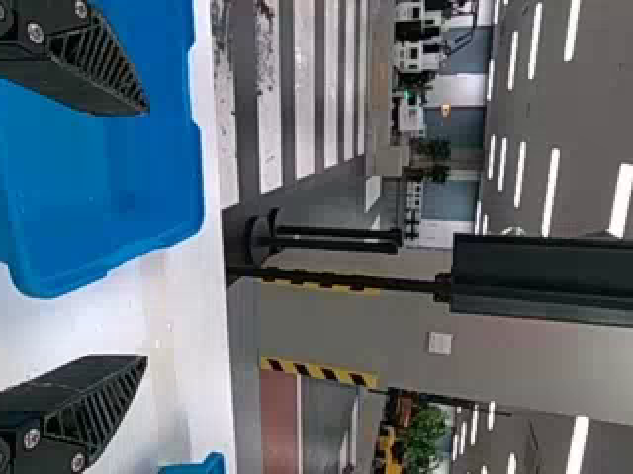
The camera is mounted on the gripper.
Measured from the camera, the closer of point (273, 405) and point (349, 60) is point (273, 405).
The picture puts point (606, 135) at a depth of 4.3 meters.
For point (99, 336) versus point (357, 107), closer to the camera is point (99, 336).
